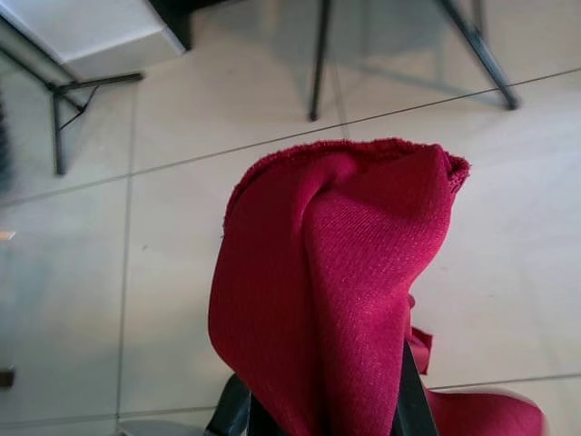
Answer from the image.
From the viewpoint of this shot, is the bunched red garment at <336, 273> under 3 centimetres away?

no

Guess how far the surface at <522, 302> is from the lens. No need to be exact. Write numbers in words.

sixty-six centimetres

The surface at <127, 333>: more than 40 centimetres from the lens or not?

yes

